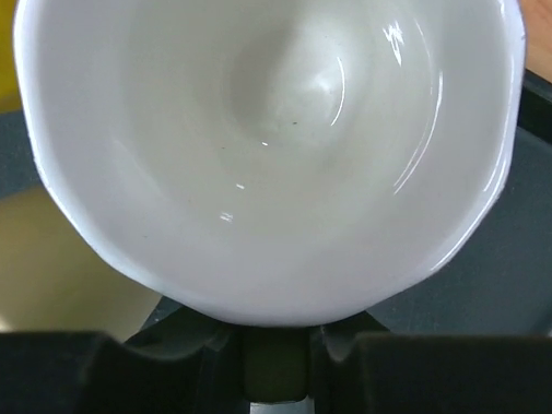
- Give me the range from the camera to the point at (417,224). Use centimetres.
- 8.0 centimetres
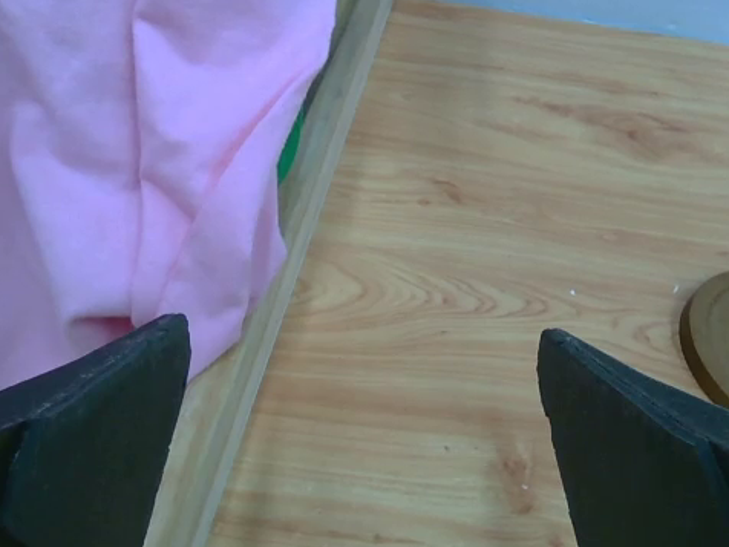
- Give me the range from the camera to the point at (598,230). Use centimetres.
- 36.9 centimetres
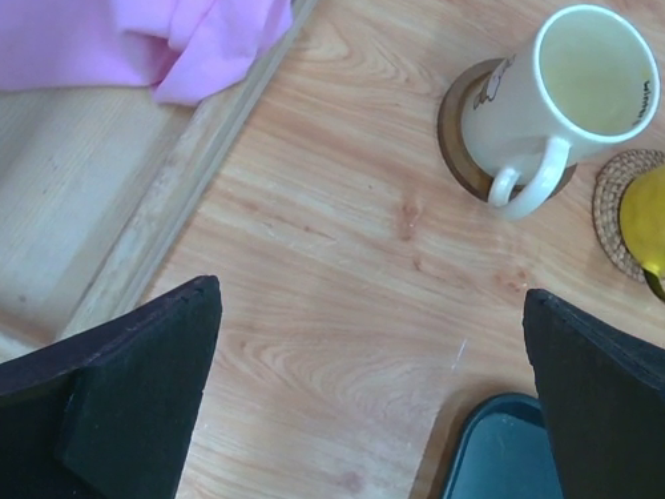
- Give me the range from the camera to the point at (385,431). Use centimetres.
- 32.6 centimetres
